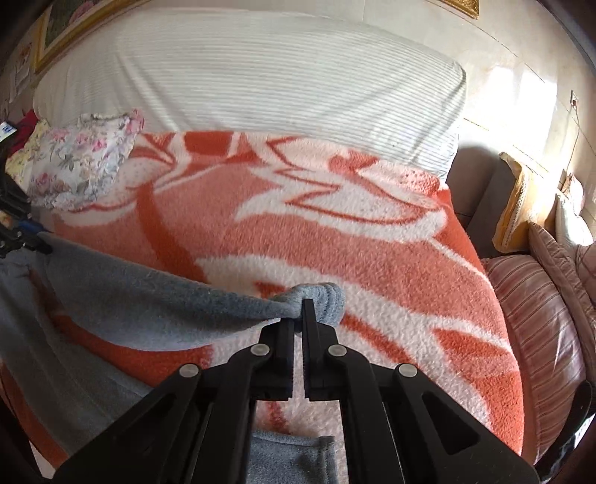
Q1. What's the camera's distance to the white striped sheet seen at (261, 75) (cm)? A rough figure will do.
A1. About 38 cm from the camera.

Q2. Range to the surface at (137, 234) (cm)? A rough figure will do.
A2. 30 cm.

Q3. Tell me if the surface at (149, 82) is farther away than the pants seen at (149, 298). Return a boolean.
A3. True

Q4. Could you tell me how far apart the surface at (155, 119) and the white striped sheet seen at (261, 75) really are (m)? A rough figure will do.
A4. roughly 0.28 m

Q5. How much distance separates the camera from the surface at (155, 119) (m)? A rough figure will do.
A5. Depth: 0.43 m.

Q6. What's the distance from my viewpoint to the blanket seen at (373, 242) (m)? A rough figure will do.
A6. Roughly 0.33 m.

